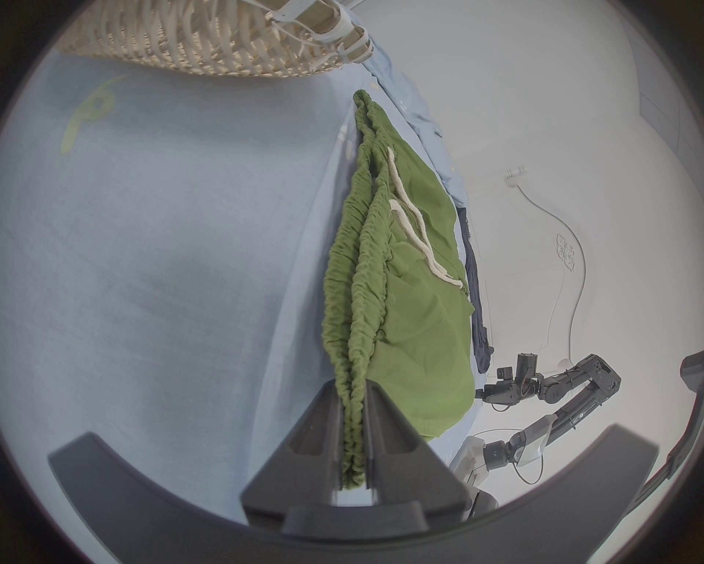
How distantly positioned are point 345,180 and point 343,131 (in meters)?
0.062

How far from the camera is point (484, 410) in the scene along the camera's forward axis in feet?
2.210

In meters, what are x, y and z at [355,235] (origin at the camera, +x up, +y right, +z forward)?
(0.028, 0.003, 0.112)

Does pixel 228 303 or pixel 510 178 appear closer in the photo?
pixel 228 303

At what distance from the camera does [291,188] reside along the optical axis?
0.101 metres

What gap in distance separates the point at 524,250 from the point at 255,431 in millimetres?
1310

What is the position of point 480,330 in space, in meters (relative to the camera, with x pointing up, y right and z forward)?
(-0.197, 0.526, 0.675)

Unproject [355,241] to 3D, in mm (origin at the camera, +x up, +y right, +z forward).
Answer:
(25, 2, 112)

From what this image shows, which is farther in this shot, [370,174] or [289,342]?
[370,174]

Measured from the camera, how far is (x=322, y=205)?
0.115m

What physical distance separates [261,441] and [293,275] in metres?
0.077

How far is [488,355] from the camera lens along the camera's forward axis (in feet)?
2.157

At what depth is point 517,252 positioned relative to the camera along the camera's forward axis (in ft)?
2.848

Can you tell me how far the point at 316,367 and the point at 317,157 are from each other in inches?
5.40

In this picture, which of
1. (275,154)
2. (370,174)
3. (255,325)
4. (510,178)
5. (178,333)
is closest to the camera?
(178,333)

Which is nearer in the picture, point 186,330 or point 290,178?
point 186,330

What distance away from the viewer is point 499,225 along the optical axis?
992 millimetres

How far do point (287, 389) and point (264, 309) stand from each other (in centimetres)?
3.8

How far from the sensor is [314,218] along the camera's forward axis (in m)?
0.108

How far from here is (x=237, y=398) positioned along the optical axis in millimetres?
60

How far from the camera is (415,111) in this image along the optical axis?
47.9 cm

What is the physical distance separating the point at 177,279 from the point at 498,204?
60.06 inches

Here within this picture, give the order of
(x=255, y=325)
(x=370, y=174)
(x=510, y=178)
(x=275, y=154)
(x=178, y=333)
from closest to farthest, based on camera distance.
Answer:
(x=178, y=333)
(x=255, y=325)
(x=275, y=154)
(x=370, y=174)
(x=510, y=178)
